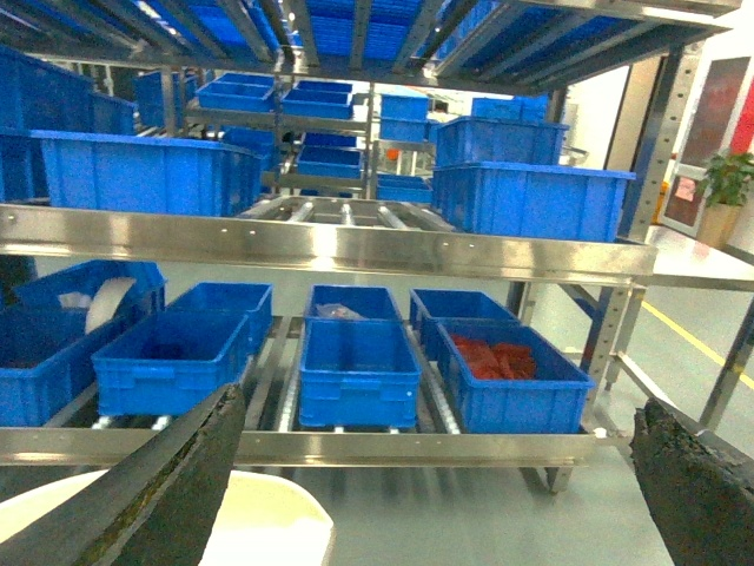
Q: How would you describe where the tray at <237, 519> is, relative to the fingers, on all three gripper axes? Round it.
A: Left by 0.09 meters, then down by 0.17 meters, then forward by 0.08 meters
